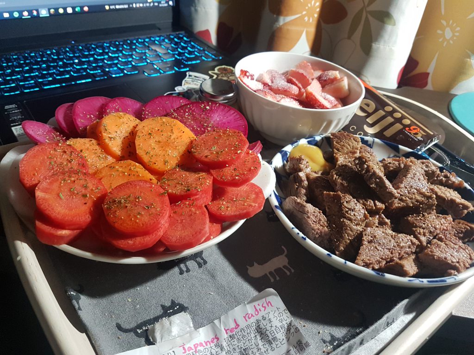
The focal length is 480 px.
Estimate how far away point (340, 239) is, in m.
0.346
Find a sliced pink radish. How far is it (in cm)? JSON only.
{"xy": [209, 117], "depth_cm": 39.8}
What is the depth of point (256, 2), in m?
0.666
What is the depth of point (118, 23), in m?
0.591
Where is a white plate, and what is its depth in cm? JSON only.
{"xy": [96, 245], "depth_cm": 31.5}
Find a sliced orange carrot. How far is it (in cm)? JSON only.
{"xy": [122, 174], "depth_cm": 33.7}
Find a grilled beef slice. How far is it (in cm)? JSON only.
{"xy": [427, 168], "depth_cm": 40.5}
